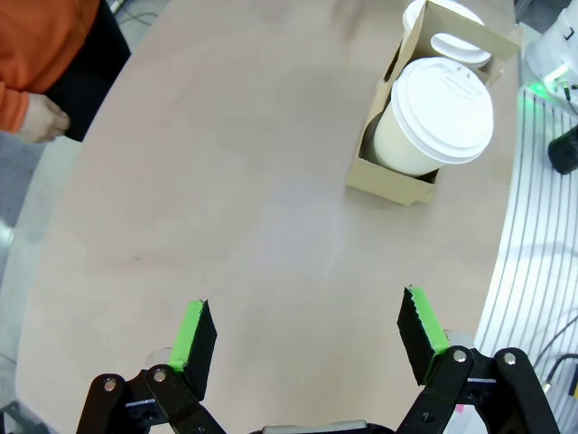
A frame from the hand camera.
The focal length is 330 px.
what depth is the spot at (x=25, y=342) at Maybe 37.4 cm.
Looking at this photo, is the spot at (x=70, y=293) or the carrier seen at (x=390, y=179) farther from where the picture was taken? the spot at (x=70, y=293)
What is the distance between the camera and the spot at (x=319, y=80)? Its depth is about 42.1 cm.
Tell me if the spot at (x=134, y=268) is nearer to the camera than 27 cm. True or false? False
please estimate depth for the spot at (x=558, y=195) Somewhere near 52.2 cm.
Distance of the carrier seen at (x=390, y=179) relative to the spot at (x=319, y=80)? Close to 19.1 cm.
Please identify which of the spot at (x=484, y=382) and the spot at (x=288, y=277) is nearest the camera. It's the spot at (x=484, y=382).
